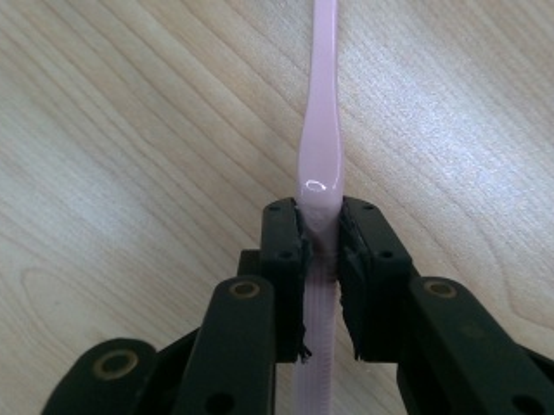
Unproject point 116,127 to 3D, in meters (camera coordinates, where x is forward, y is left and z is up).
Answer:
(0.142, 0.060, 0.030)

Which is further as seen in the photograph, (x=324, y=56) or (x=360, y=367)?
(x=360, y=367)

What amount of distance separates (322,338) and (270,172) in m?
0.06

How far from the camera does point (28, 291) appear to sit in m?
0.16

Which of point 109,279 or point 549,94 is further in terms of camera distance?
point 109,279

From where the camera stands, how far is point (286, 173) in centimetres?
13.7

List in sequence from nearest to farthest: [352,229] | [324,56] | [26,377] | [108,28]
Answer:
[352,229], [324,56], [108,28], [26,377]

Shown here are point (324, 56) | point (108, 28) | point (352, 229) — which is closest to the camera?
point (352, 229)

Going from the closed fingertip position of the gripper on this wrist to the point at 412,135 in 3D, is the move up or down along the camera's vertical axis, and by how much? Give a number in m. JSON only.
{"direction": "up", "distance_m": 0.031}

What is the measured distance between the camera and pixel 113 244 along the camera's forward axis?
5.86 inches

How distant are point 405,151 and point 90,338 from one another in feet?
0.47

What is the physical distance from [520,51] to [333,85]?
7.1 cm

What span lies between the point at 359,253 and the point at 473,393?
37 mm

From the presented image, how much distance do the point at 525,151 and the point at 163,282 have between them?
140 millimetres

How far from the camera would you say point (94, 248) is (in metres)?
0.15

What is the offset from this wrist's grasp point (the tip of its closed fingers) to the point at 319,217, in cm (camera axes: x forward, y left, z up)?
(-1.9, 0.1, 0.4)

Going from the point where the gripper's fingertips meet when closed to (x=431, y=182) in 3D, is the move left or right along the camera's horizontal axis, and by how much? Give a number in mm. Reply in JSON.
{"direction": "right", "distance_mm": 43}

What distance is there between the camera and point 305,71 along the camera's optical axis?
5.16 inches

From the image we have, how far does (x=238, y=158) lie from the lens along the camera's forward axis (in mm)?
138

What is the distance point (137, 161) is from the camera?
0.14m

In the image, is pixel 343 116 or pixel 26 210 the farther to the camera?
pixel 26 210

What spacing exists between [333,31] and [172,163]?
73 mm

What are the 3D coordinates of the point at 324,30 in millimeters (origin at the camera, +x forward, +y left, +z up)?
(120, -15, 57)

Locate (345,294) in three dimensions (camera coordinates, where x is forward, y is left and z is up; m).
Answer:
(0.087, -0.016, -0.020)

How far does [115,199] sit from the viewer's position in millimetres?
146

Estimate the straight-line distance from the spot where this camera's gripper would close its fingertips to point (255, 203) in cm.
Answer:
3.4

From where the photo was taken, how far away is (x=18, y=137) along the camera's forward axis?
0.486ft
